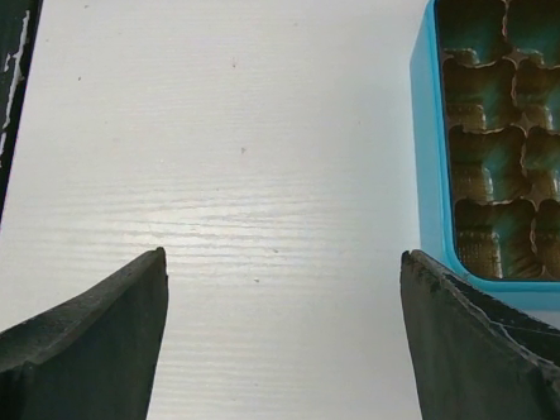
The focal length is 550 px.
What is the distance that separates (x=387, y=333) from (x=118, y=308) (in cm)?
22.9

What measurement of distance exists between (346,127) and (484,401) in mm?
282

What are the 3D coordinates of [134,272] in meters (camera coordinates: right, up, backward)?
(-0.033, -0.014, -0.123)

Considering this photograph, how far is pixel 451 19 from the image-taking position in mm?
322

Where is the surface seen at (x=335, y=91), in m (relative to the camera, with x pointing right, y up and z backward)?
(0.037, 0.079, -0.362)

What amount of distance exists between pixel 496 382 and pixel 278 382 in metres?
0.236

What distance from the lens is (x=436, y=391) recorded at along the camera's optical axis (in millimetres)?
111

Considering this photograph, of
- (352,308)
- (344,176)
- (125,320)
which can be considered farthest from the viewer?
(344,176)

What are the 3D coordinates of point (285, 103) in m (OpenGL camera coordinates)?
(0.003, 0.071, -0.361)

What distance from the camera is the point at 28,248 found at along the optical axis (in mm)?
335

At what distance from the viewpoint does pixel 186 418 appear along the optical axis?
0.299 m

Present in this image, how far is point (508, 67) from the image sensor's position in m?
0.310

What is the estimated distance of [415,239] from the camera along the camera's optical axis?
32.7 centimetres

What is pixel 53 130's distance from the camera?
14.22 inches

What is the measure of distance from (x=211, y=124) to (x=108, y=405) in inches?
10.78

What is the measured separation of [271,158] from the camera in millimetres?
348

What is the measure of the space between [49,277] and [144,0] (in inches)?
8.13

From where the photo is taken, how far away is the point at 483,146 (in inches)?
12.30

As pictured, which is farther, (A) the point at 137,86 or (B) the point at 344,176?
(A) the point at 137,86

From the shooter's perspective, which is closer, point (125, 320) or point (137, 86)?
point (125, 320)

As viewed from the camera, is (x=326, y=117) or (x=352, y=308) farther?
(x=326, y=117)

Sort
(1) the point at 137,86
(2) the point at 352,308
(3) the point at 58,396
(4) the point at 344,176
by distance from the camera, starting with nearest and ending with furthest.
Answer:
(3) the point at 58,396 → (2) the point at 352,308 → (4) the point at 344,176 → (1) the point at 137,86

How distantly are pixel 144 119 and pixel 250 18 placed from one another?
0.344 ft
